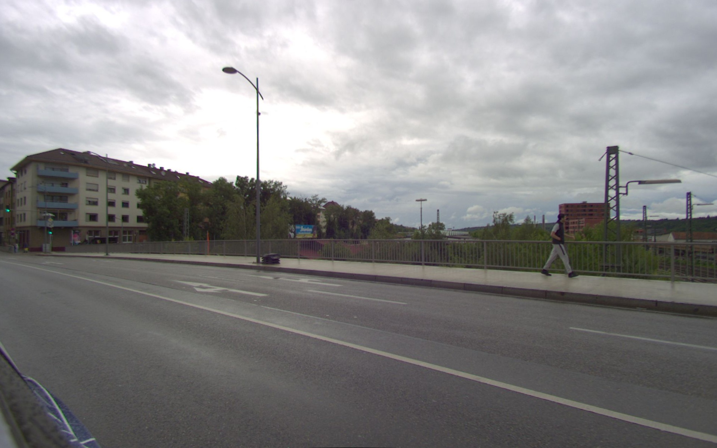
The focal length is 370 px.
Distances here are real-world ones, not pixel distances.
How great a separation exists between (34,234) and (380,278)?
79.5 meters

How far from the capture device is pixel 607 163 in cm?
1641

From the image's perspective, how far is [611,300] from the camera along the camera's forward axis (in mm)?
7854

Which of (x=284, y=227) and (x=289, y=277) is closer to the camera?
(x=289, y=277)

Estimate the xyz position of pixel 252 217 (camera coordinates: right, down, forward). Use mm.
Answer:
(-10111, -514, 37396)

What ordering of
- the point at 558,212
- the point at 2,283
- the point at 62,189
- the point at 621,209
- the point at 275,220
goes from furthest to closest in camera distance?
the point at 62,189 → the point at 275,220 → the point at 621,209 → the point at 2,283 → the point at 558,212

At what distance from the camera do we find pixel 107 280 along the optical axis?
11.8m

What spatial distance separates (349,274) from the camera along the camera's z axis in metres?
12.8

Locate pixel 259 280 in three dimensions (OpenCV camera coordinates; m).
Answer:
(-2.92, 1.76, 11.66)

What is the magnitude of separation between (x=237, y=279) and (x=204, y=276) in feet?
6.40

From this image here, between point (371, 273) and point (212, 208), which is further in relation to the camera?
point (212, 208)

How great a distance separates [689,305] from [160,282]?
12815mm

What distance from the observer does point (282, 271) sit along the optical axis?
1498 cm

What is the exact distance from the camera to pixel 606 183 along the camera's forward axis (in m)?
16.4

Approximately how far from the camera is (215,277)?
12.8 m

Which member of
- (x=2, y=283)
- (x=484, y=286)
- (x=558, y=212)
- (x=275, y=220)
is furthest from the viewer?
(x=275, y=220)

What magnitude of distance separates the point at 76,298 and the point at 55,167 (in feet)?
258

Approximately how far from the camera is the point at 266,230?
35521 mm

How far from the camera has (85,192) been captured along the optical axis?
72772 mm

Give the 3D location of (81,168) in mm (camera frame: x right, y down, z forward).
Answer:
(-52488, -10201, 72142)

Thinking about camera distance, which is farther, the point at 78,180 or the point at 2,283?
the point at 78,180

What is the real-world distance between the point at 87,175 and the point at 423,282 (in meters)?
83.3

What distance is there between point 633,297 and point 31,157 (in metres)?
86.9
